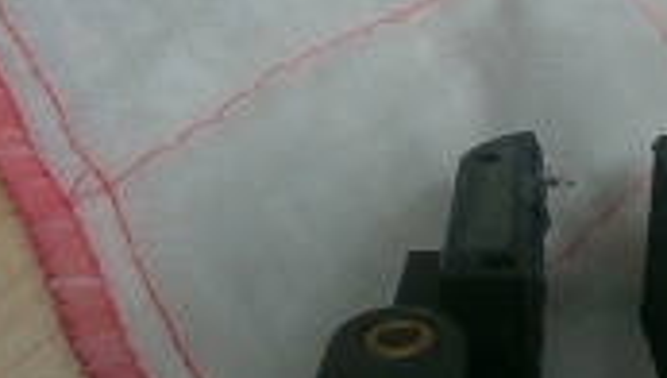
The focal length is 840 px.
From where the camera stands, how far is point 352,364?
0.220 ft

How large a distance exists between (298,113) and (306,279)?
0.085 ft

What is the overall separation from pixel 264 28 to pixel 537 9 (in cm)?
4.3

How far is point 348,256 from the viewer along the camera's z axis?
0.380 ft

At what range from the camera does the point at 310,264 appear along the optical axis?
0.382 feet

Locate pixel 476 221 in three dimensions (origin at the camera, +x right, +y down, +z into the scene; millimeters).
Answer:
(14, 3, 81)

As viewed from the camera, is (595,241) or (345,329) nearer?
(345,329)

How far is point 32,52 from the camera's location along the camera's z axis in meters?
0.137

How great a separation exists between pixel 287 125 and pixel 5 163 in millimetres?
39

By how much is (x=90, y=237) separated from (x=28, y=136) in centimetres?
1.9

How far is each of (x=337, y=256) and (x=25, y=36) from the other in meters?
0.060

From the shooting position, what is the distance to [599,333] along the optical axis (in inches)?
4.07

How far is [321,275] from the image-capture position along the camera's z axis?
115 millimetres

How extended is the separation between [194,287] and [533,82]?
2.22 inches

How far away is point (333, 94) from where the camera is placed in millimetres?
128

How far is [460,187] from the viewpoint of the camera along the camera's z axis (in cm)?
8.8

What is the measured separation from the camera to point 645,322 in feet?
0.337

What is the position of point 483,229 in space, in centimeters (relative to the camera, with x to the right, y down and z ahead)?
(1.4, 0.4, 7.9)

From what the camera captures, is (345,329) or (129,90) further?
(129,90)

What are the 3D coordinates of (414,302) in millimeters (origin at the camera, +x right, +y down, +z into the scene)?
(8, 11, 81)
